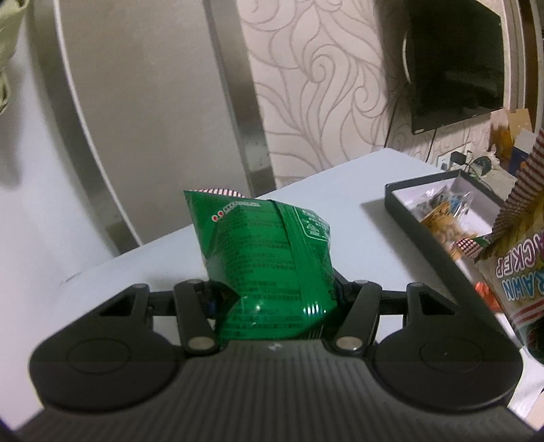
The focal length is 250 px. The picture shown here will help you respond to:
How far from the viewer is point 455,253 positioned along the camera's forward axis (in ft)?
0.795

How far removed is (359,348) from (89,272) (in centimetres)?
49.2

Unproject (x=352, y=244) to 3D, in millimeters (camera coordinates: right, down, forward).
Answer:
(104, 47, 329)

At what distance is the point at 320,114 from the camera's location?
589 millimetres

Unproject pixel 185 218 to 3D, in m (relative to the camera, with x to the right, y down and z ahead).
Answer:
(-0.192, 0.018, 0.517)

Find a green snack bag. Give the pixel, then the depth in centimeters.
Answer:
(265, 245), 9.5 centimeters

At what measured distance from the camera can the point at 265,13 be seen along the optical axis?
0.421 m

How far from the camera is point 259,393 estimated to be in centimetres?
4.4

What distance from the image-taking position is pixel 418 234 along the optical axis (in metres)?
0.290

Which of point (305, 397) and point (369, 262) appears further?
point (369, 262)

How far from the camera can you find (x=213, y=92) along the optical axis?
42.4cm

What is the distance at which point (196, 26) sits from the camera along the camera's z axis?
34.8cm

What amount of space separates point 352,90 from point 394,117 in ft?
0.617

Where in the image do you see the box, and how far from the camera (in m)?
[398, 204], 0.330 m

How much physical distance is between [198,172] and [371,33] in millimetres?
582

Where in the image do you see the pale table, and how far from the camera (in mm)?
(143, 272), 352 mm

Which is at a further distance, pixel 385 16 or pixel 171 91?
pixel 385 16

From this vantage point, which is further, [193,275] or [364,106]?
[364,106]

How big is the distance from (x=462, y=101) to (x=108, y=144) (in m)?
1.069

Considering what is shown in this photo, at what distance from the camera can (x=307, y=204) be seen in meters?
0.430
